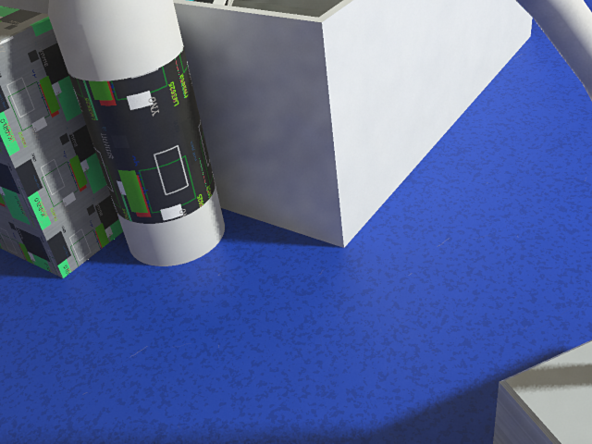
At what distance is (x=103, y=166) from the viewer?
0.47 meters

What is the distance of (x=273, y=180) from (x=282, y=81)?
8.6 centimetres

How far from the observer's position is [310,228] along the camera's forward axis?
1.653ft

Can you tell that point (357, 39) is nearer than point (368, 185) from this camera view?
Yes

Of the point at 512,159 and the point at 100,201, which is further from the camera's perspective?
the point at 512,159

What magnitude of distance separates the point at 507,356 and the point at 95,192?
312mm

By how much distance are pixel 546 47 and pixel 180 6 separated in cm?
43.4

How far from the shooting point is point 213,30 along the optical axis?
0.45 meters

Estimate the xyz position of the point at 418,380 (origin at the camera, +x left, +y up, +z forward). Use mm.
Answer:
(-71, -92, 392)

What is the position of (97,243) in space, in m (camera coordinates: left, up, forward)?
(0.153, -0.017, 0.523)

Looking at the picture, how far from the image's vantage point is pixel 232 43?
442 mm

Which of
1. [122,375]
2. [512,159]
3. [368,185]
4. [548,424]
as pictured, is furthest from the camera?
[512,159]

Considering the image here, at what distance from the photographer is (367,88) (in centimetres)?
46.0

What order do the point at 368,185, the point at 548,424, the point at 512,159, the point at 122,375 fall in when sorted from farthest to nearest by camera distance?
the point at 512,159
the point at 368,185
the point at 122,375
the point at 548,424

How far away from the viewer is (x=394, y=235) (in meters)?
0.50

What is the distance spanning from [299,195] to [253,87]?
0.09 meters

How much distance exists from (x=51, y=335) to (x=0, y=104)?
0.15m

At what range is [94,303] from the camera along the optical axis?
0.48m

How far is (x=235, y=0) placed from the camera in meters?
0.94

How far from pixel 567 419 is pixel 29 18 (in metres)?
0.39

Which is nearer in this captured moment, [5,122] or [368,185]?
[5,122]

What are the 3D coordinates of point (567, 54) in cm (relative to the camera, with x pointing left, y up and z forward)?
(-7.5, 4.7, 18.9)

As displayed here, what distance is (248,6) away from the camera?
914mm
